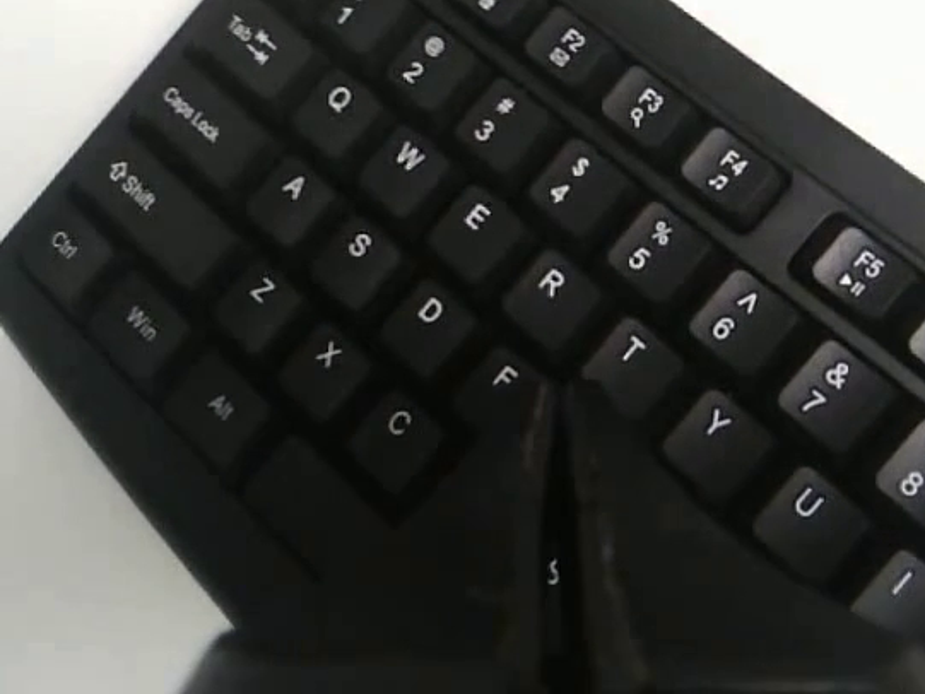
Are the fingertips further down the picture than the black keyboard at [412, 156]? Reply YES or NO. YES
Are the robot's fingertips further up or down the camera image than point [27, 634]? up
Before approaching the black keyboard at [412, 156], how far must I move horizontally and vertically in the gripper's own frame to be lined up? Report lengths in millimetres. 27 millimetres to the left / 34 millimetres up
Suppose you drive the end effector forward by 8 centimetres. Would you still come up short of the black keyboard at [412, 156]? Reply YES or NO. NO
